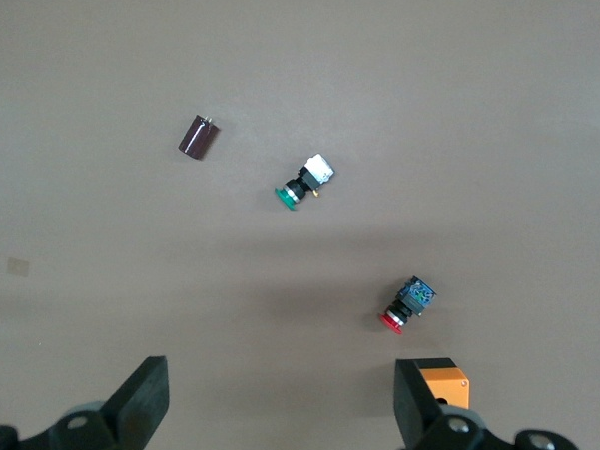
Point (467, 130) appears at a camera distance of 52cm.
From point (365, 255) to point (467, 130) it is 22cm.
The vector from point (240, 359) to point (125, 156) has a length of 33cm.
